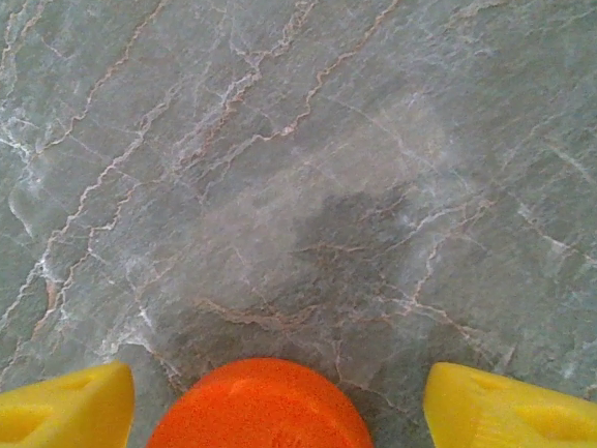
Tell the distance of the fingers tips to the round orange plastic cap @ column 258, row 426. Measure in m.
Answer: 0.014
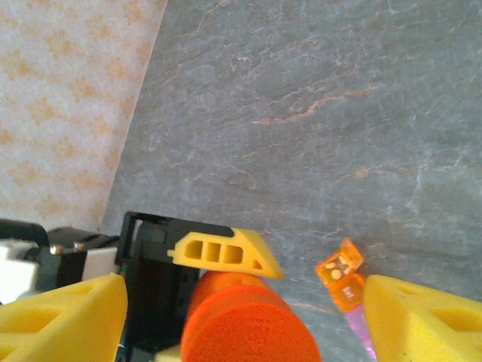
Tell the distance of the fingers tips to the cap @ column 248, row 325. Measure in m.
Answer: 0.017
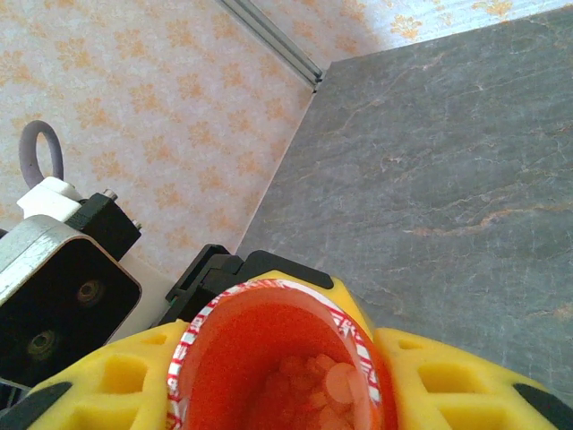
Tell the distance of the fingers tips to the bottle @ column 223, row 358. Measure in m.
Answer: 0.019
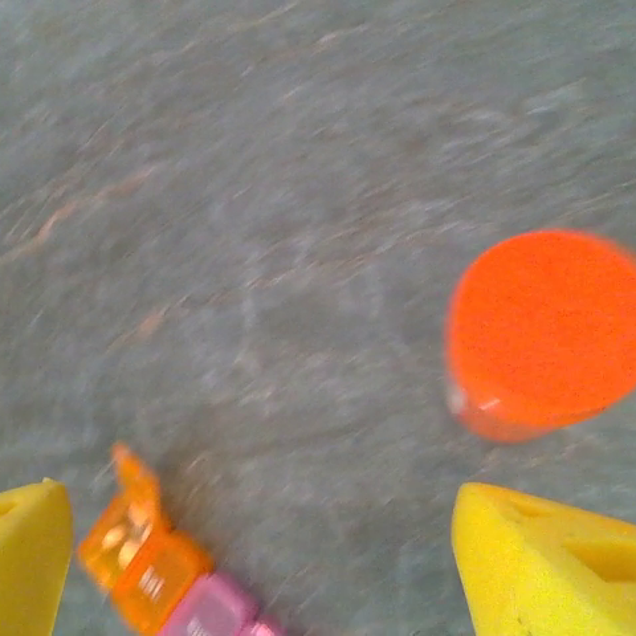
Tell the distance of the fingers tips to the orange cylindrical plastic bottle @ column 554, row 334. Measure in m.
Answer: 0.093
